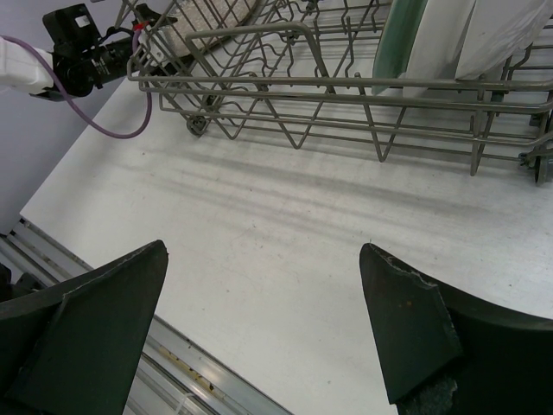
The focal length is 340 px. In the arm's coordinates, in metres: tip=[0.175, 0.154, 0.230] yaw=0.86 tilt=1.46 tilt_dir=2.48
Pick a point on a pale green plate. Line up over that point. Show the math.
Pale green plate: at (398, 36)
Where the gripper would land: (364, 343)
Offset right in the image ≈ 0.087 m
Offset up in the image ≈ 0.193 m
Image right, in the arm's axes = (cos(yaw), sin(yaw)) = (cos(0.86), sin(0.86)) = (0.652, 0.758)
Image up, in the arm's axes = (-sin(yaw), cos(yaw)) = (-0.758, 0.652)
Move = offset right × image right + offset up × image up = 0.087 × (0.652, 0.758) + 0.193 × (-0.758, 0.652) = (-0.090, 0.192) m
New position = tip + move = (0.175, 0.154) + (-0.090, 0.192) = (0.085, 0.346) m
Distance to move = √((-0.090)² + 0.192²) = 0.212 m
Lined up to begin with (within 0.02 m)? 0.212 ≥ 0.02, so no
